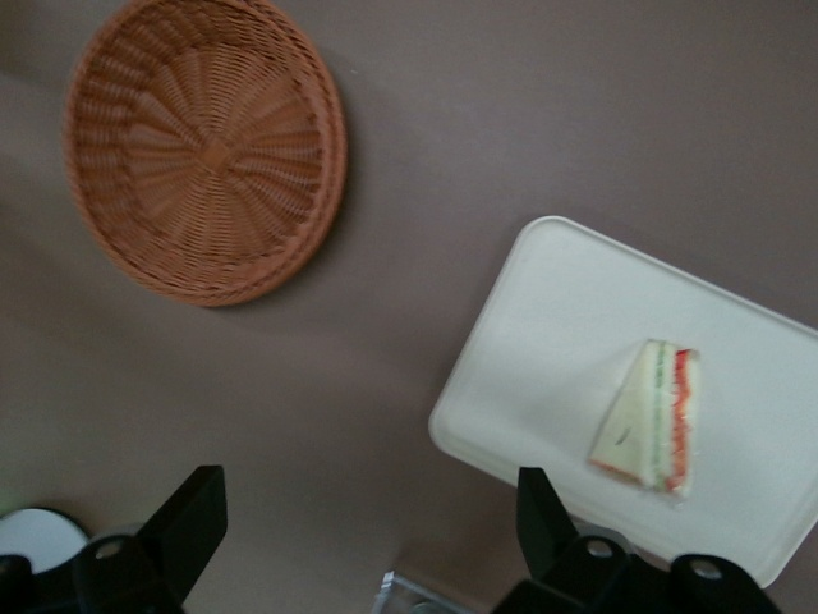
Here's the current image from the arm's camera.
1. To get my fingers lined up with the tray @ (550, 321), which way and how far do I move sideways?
Right 0.15 metres.
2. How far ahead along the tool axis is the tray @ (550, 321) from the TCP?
About 0.33 metres.
